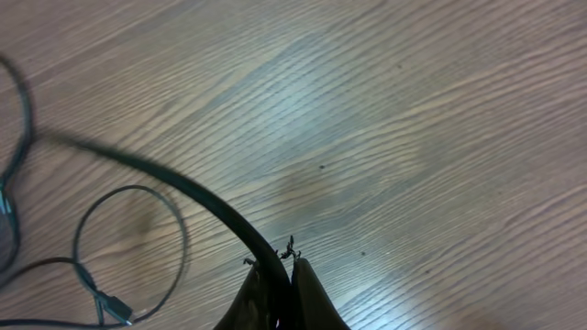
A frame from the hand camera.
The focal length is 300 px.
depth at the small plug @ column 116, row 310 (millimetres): 341
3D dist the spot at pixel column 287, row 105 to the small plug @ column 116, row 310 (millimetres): 307
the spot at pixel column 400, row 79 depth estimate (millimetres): 331
